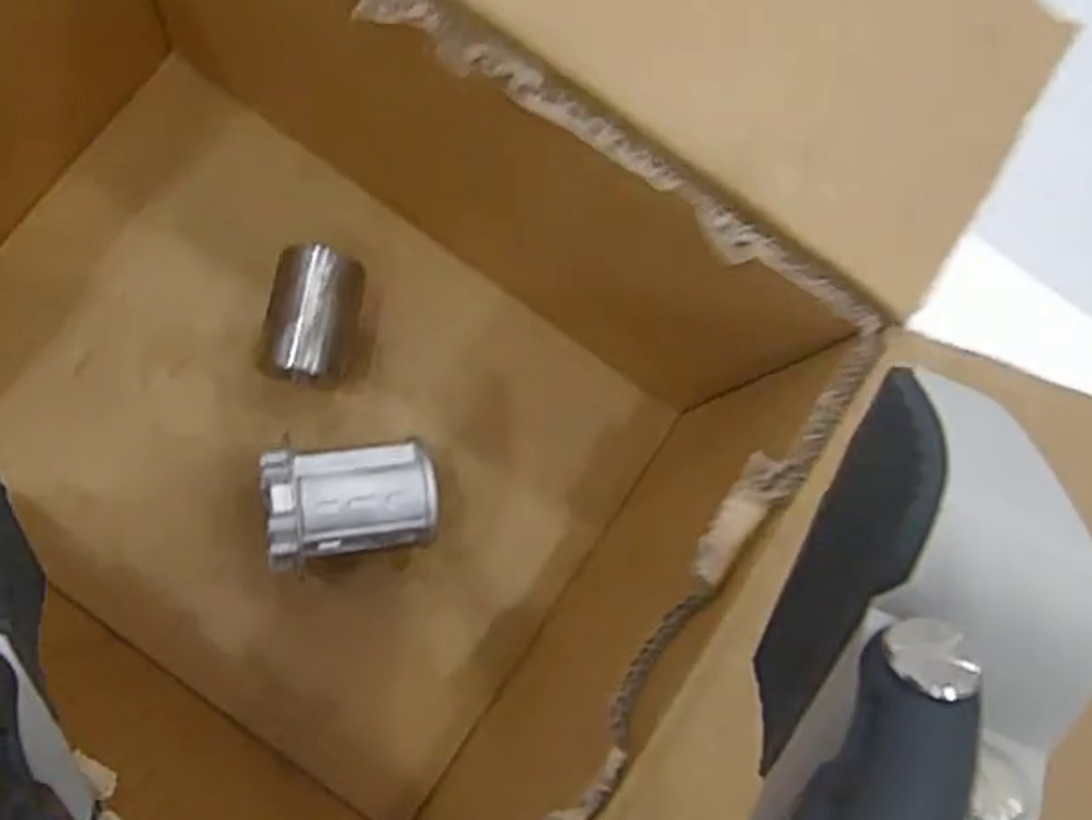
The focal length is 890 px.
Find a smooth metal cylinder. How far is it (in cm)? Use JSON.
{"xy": [313, 313], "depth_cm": 35.8}
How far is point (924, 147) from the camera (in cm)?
25.9
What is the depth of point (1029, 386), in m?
0.228
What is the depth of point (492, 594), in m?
0.375
